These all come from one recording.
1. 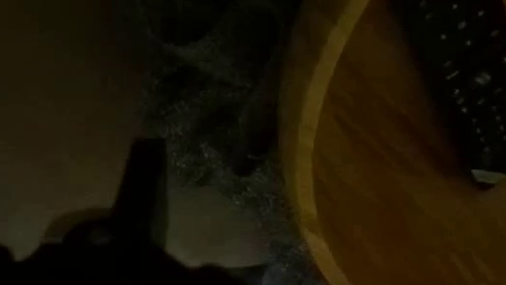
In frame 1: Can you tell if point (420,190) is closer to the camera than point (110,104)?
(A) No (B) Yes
B
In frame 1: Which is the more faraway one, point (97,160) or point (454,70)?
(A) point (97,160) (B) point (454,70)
A
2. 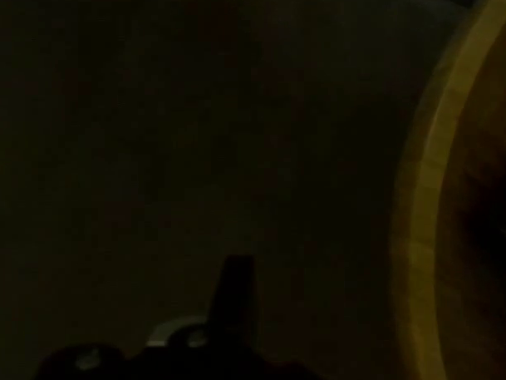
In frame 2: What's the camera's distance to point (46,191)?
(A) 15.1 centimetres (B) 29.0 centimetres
B
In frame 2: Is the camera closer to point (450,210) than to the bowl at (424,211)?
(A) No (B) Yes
A
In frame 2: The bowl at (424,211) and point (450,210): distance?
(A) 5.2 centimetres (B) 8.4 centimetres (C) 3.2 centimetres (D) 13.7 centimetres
B
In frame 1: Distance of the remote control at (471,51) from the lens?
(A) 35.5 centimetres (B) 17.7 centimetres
A
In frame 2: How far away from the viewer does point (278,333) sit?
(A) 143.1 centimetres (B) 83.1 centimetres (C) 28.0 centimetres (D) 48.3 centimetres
C
